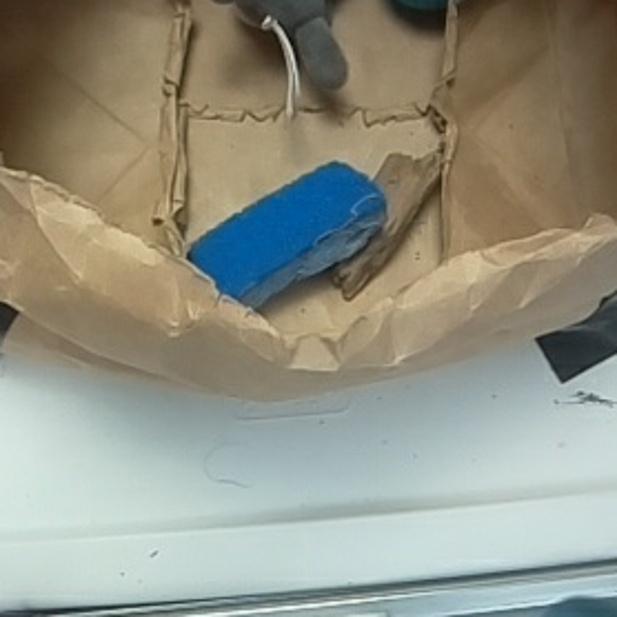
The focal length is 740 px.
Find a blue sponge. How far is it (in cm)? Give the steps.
Location: (307, 227)
Edge pixels: (269, 195), (313, 274)
Apparent size = sqrt((313 - 269)^2 + (274 - 195)^2) = 90 px
Real size: about 3.2 cm
Depth = focal length * real size / apparent size = 740 * 3.2 / 90 = 26.3 cm
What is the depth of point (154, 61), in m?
0.292
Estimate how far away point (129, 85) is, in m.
0.291
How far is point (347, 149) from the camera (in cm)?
29.0
